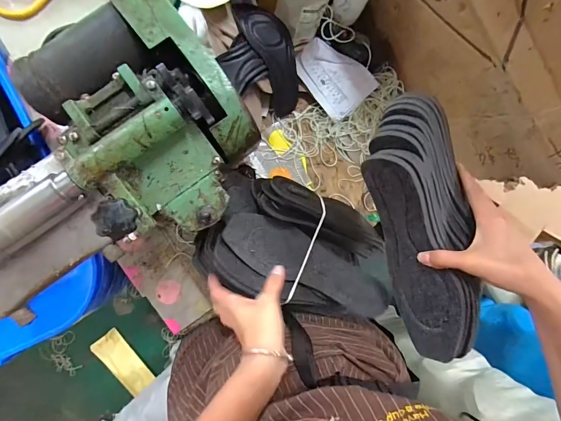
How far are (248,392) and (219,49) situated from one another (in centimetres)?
50.0

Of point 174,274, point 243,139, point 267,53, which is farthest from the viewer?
point 174,274

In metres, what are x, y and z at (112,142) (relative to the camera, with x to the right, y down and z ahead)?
(-0.174, -0.071, 0.338)

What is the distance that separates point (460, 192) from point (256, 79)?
0.363 metres

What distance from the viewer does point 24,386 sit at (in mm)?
1361

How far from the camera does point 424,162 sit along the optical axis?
13.20 inches

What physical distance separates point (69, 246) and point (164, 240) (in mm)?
218

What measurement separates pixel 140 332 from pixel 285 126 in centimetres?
106.4

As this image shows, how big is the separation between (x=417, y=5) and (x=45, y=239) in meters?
0.600

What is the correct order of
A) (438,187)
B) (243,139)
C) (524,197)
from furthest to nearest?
(524,197) > (243,139) > (438,187)

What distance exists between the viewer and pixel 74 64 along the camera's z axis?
0.398 meters

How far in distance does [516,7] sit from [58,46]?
526 mm

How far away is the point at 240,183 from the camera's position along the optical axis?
19.08 inches

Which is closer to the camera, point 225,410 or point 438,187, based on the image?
point 225,410

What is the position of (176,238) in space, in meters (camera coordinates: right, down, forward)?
(-0.193, 0.051, 0.607)

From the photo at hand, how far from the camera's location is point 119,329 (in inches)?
49.51

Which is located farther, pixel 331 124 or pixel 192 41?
pixel 331 124

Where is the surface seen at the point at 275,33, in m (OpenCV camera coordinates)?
(-0.008, -0.290, 0.535)

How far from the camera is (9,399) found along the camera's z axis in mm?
1337

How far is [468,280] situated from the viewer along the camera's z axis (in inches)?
13.94

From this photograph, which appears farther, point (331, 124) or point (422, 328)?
point (331, 124)

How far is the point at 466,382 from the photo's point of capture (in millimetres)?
822

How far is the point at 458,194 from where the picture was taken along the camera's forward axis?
38.6cm
